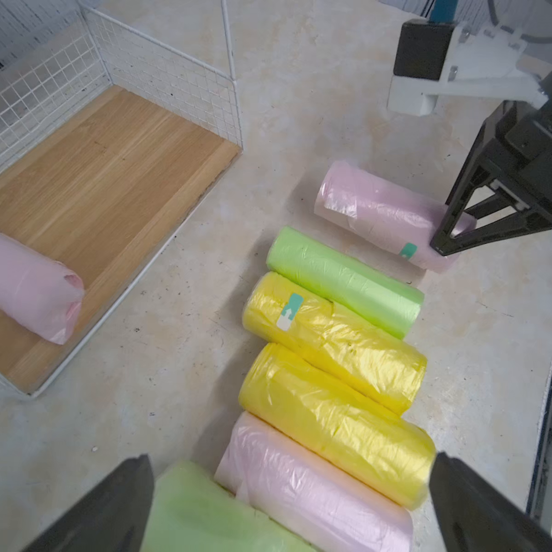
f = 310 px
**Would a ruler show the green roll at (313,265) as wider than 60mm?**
No.

